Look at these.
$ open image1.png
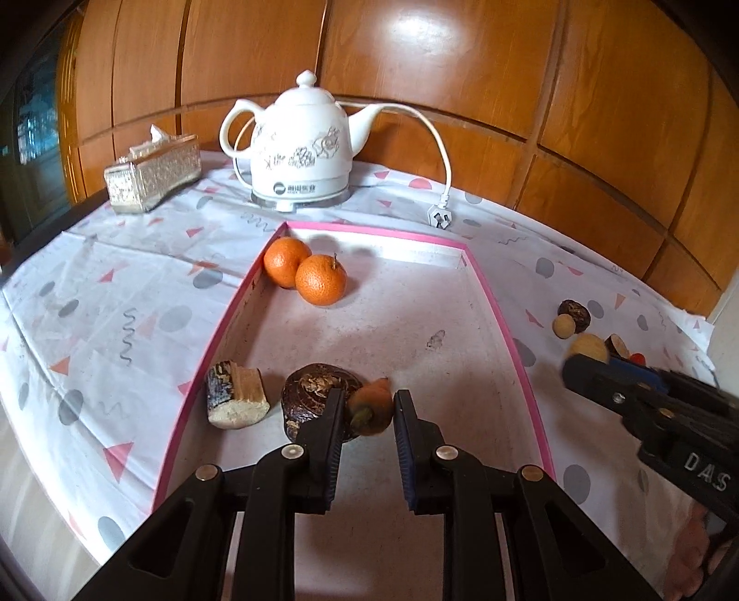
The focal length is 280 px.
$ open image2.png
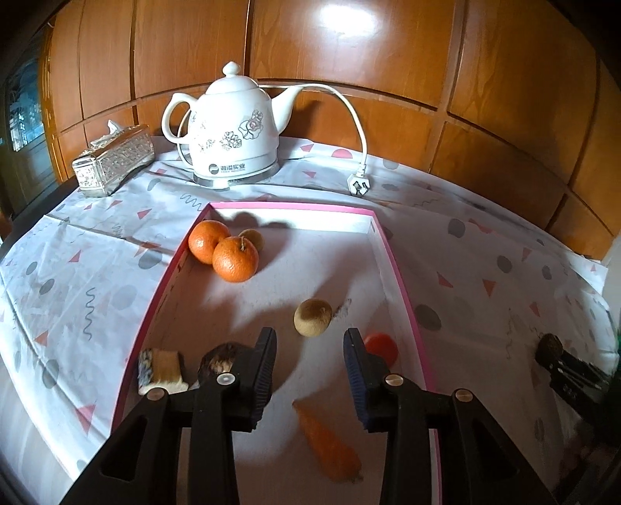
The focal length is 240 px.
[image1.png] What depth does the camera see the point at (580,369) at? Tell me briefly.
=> Somewhere near 10.6 cm.
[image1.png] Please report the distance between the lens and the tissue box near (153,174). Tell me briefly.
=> Looks like 31.1 cm.
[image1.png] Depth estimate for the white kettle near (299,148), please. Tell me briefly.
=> Around 29.2 cm.
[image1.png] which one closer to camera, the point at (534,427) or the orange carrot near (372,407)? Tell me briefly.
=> Should be the orange carrot near (372,407).
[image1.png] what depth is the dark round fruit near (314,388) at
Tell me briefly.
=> Approximately 13.4 cm.
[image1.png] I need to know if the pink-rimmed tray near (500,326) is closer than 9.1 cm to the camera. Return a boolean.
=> False
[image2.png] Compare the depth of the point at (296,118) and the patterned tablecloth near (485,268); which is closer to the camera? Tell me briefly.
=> Going with the patterned tablecloth near (485,268).
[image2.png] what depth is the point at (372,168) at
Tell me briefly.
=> Roughly 39.1 cm.
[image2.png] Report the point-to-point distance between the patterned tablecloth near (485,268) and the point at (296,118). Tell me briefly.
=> 41.8 cm
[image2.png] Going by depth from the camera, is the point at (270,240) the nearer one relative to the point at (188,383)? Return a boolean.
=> False
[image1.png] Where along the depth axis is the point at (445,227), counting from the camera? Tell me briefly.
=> Roughly 36.9 cm from the viewpoint.
